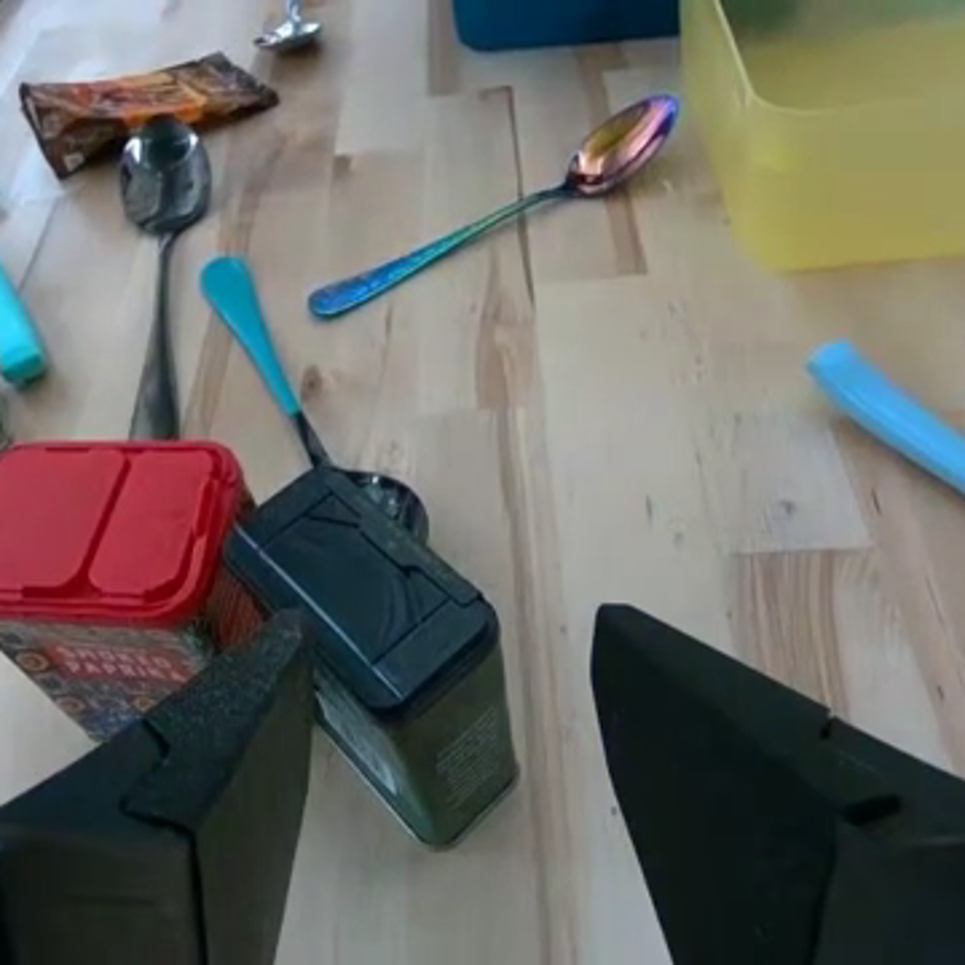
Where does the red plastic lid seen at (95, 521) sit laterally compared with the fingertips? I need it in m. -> 0.072 m to the left
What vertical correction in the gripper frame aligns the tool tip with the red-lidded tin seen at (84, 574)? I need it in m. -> 0.024 m down
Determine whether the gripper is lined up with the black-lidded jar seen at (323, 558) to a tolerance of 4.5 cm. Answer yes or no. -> yes
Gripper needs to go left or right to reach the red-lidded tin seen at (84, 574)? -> left
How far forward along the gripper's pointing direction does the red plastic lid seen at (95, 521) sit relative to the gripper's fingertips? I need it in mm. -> about 80 mm
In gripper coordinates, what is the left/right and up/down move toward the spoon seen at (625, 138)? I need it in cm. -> 9.3 cm to the right and 7.1 cm up
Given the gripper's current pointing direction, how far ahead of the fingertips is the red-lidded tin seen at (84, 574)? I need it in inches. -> about 2.7 in
